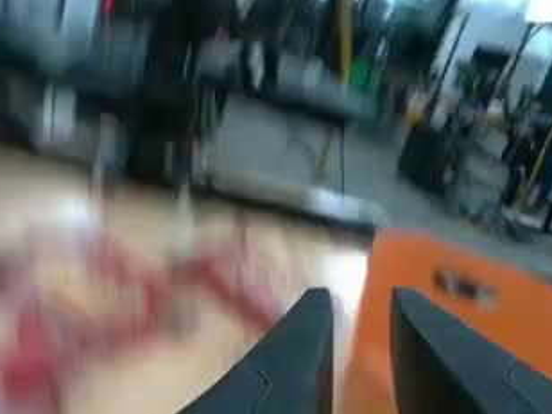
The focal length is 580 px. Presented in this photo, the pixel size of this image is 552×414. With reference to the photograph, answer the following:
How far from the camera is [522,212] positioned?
4.939 m

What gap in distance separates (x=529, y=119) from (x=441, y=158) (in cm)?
81.1

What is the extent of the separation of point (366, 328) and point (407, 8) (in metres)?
5.005

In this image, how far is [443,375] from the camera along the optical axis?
0.073m

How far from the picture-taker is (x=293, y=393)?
0.215 feet

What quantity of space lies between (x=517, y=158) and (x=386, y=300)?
16.037 feet

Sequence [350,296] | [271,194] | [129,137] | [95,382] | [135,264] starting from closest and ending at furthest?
1. [95,382]
2. [135,264]
3. [350,296]
4. [129,137]
5. [271,194]

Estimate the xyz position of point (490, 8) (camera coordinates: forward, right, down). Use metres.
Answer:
(4.840, 1.828, -1.695)

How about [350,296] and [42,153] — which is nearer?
[350,296]

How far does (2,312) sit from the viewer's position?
17.25 inches

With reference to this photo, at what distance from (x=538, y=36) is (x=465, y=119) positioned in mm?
899

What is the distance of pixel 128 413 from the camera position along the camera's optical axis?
14.84 inches

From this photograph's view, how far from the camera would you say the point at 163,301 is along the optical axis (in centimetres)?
52.0

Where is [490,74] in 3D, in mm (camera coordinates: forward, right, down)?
(4945, 1866, -1153)

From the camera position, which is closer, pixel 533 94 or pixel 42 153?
pixel 42 153

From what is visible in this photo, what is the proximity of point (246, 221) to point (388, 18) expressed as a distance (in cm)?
473.7

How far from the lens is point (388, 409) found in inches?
10.61

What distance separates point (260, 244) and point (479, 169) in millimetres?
4738

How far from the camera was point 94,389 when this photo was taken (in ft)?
1.274

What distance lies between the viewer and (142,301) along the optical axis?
20.03 inches

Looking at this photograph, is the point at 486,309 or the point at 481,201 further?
the point at 481,201

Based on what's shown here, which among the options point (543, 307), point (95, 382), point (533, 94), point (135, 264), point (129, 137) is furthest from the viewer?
point (533, 94)

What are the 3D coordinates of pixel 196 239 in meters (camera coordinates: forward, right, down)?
(0.677, -0.091, 0.037)
